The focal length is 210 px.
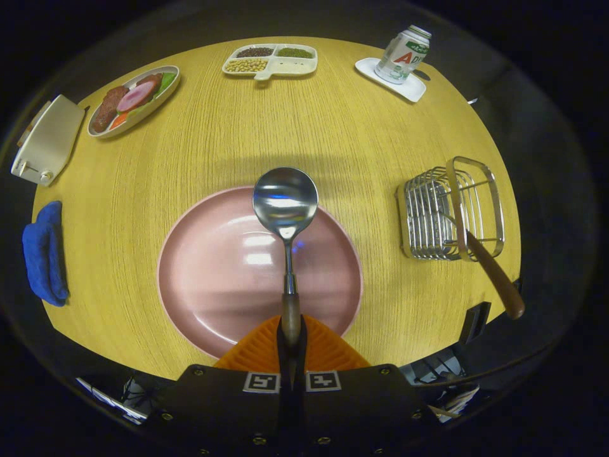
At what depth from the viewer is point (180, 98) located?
22.4cm

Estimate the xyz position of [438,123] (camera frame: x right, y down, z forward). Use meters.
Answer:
(0.243, -0.219, 0.270)

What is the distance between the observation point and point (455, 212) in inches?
5.31

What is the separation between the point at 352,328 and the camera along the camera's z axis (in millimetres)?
202

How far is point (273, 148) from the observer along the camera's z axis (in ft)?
0.73

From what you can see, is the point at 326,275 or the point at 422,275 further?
the point at 422,275

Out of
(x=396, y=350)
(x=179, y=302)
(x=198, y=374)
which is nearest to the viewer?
(x=198, y=374)

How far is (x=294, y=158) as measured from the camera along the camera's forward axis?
0.22 meters

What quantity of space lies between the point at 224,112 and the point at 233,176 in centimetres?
11.9

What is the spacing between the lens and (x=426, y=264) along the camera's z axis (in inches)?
8.82

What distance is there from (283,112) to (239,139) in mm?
75

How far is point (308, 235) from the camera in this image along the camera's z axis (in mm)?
199

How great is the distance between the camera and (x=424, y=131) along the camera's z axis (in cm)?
26.0

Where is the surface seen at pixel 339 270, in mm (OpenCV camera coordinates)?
(34, 46, 195)

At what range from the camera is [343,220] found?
0.22m

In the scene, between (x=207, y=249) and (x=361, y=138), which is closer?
(x=207, y=249)

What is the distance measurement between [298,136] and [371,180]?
0.346 ft

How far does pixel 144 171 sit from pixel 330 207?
240 mm

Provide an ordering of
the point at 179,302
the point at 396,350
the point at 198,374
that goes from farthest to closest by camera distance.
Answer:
the point at 396,350 → the point at 179,302 → the point at 198,374

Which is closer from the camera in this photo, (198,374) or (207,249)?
(198,374)

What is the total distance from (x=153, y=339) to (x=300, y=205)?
0.25 meters

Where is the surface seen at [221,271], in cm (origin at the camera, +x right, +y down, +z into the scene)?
(-8.1, 4.9, 18.8)

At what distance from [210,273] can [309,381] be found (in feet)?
0.52
